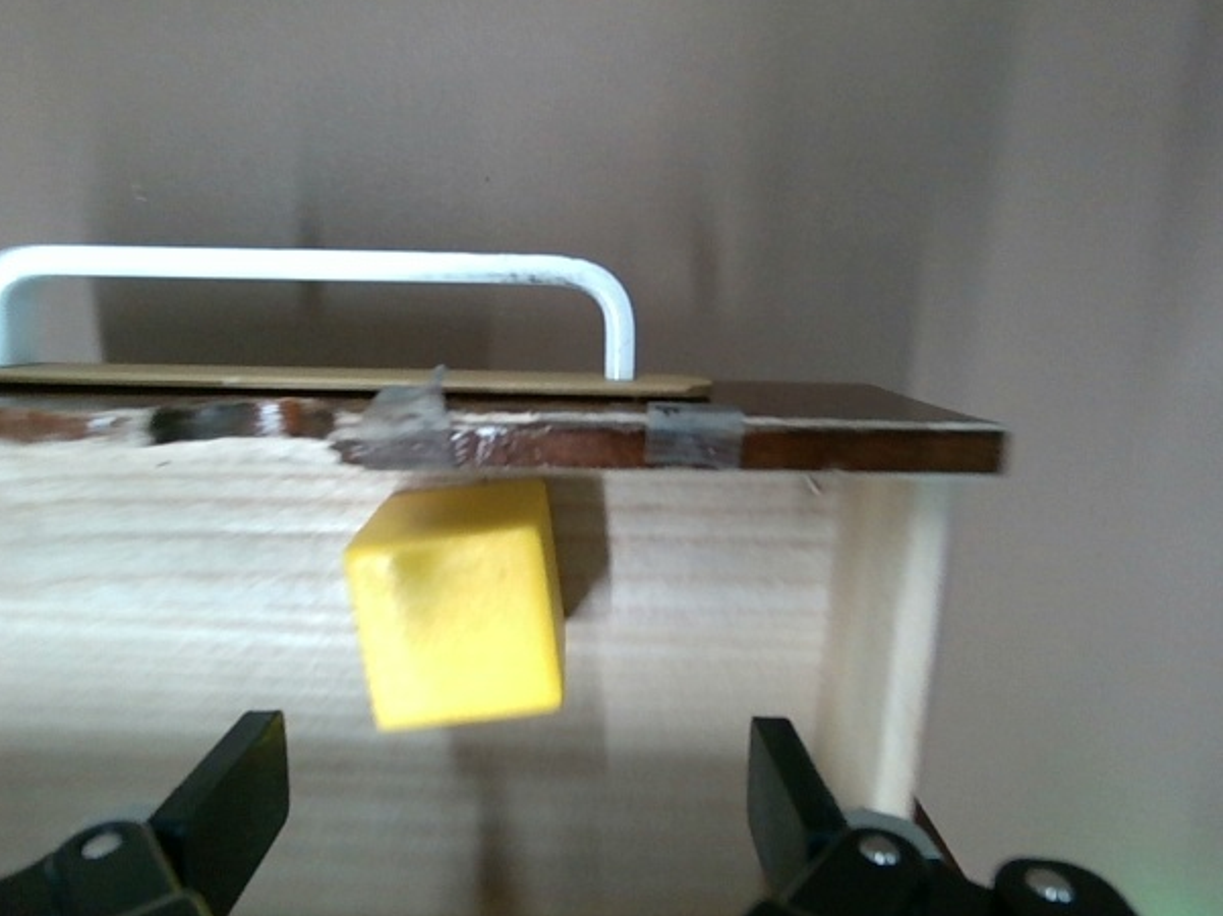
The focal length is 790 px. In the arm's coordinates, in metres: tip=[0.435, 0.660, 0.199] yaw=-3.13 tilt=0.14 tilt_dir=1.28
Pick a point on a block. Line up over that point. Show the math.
Block: pixel (458, 603)
Where the gripper would land: (537, 655)
Offset right in the picture ≈ -0.019 m
Offset up in the picture ≈ 0.014 m
Picture right, in the arm's axes = (cos(yaw), sin(yaw)) = (cos(-3.13), sin(-3.13)) = (-1.000, -0.012)
Picture up, in the arm's axes = (-sin(yaw), cos(yaw)) = (0.012, -1.000)
Move = offset right × picture right + offset up × picture up = -0.019 × (-1.000, -0.012) + 0.014 × (0.012, -1.000) = (0.019, -0.014) m
Goal = tip + move = (0.435, 0.660) + (0.019, -0.014) = (0.454, 0.646) m
Length of the move = √(0.019² + (-0.014)²) = 0.024 m
Lined up before the move (within 0.02 m)? 0.024 ≥ 0.02, so no
